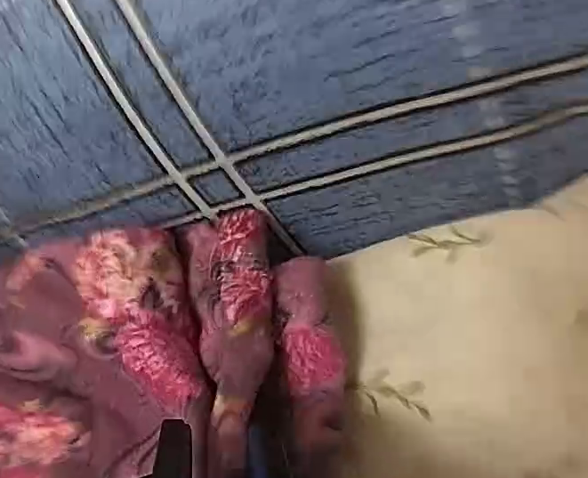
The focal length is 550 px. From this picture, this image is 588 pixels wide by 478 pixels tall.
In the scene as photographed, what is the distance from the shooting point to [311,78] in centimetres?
14.8

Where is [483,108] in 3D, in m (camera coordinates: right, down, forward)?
(0.056, -0.038, 0.150)

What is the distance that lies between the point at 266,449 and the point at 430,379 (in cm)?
4.9

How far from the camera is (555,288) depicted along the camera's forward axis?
12.8 centimetres

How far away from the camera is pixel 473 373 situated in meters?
0.126

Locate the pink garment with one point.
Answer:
(19,396)

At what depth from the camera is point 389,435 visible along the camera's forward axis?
0.409ft

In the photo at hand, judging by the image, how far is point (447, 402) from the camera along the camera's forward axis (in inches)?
4.88

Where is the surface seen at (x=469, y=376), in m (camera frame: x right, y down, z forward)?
(0.043, 0.032, 0.126)

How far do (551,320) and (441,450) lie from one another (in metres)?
0.042

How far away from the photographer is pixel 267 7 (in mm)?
137

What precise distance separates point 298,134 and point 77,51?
0.070 m

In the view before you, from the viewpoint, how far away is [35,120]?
16.2 centimetres

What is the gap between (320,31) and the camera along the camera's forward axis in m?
0.140
